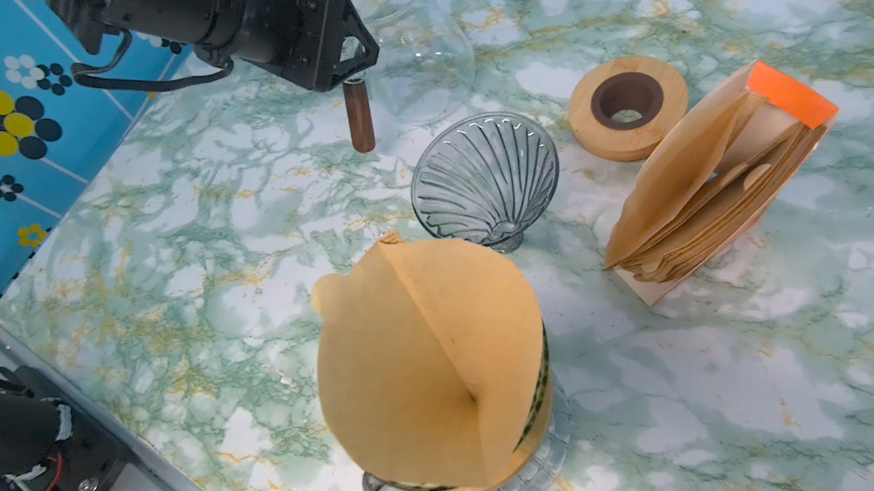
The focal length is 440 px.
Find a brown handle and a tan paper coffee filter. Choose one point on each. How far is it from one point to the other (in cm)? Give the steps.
Brown handle: pixel (358, 96), depth: about 40.2 cm
Tan paper coffee filter: pixel (430, 353), depth: about 22.2 cm
Offset in the image plane: about 21.5 cm
Depth offset = 40.2 - 22.2 = 18.0 cm
Total distance = sqrt(offset in the image plane^2 + depth offset^2) = sqrt(21.5^2 + 18.0^2) = 28.0 cm
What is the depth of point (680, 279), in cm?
30.1
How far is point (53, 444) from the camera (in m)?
0.412
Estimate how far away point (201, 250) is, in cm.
48.5
